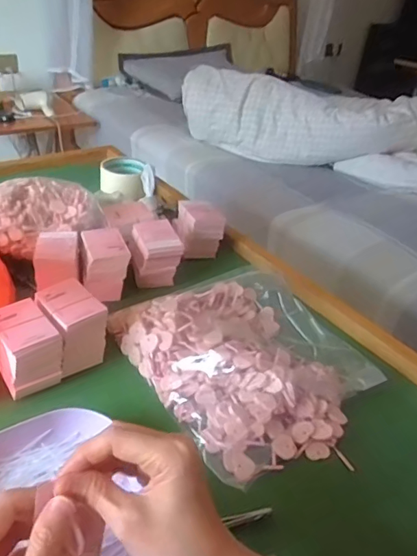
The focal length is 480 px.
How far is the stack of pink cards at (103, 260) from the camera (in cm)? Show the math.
Opposite edges: (106, 227), (105, 302)
Physical size ≈ 9.5 cm
Apparent size = √((106 − 105)² + (302 − 227)²) = 75 px
Distance = focal length × physical size / apparent size = 480 × 9.5 / 75 = 60.8 cm
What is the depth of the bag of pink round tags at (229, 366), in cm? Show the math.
Opposite edges: (194, 285), (325, 459)
Physical size ≈ 22.9 cm
Apparent size = √((325 − 194)² + (459 − 285)²) = 218 px
Distance = focal length × physical size / apparent size = 480 × 22.9 / 218 = 50.4 cm
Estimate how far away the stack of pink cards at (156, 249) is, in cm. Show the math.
Opposite edges: (156, 219), (156, 288)
Physical size ≈ 9.1 cm
Apparent size = 288 − 219 = 69 px
Distance = focal length × physical size / apparent size = 480 × 9.1 / 69 = 63.3 cm
